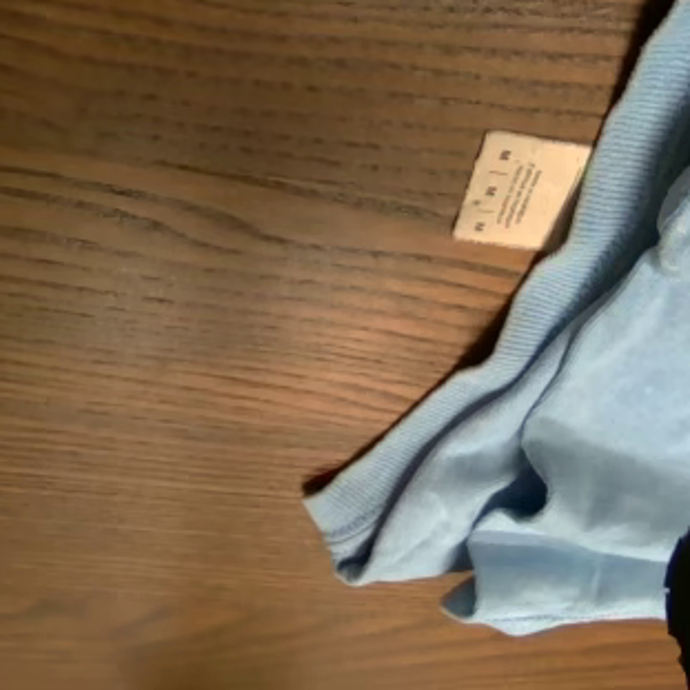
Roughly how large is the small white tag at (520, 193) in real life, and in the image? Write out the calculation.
Physical size ≈ 2.6 cm
Edge pixels: (503, 245), (539, 137)
Apparent size = √((539 − 503)² + (245 − 137)²) = 114 px
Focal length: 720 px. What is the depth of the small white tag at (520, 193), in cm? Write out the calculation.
Distance from the camera = focal length × physical size ÷ apparent size = 720 × 2.6 ÷ 114 = 16.4 cm
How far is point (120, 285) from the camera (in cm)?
16.5
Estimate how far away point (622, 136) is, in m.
0.15
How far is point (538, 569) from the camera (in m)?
0.22
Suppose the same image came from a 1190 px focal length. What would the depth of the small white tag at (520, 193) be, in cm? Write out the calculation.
Distance from the camera = focal length × physical size ÷ apparent size = 1190 × 2.6 ÷ 114 = 27.1 cm
